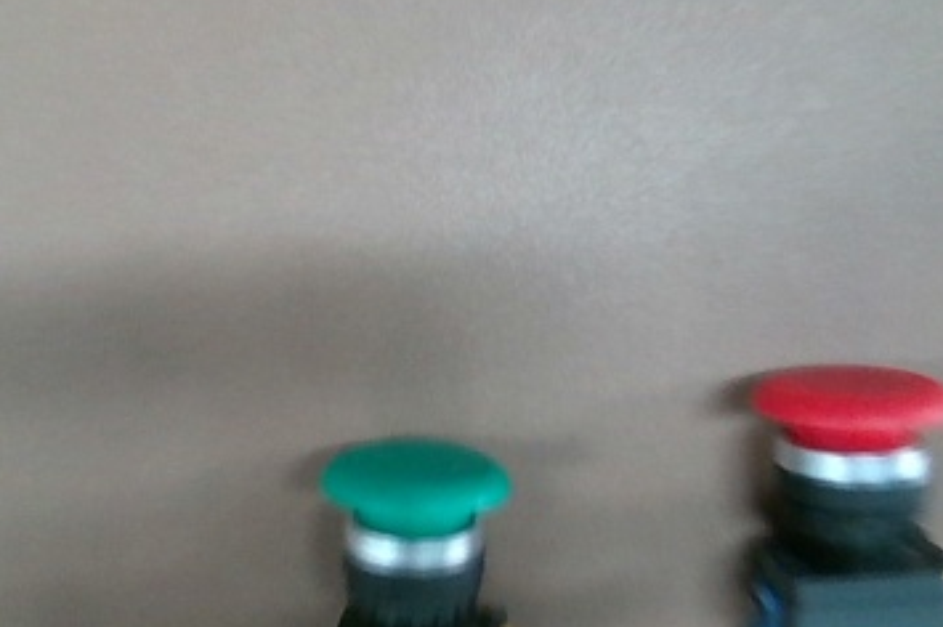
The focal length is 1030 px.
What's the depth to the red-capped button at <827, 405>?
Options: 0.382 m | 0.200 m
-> 0.200 m
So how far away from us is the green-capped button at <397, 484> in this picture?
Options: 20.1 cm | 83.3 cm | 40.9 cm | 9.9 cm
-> 20.1 cm
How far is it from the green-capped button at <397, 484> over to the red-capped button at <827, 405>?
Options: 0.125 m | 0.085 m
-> 0.085 m
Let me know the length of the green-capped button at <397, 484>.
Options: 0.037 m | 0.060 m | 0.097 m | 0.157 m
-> 0.037 m
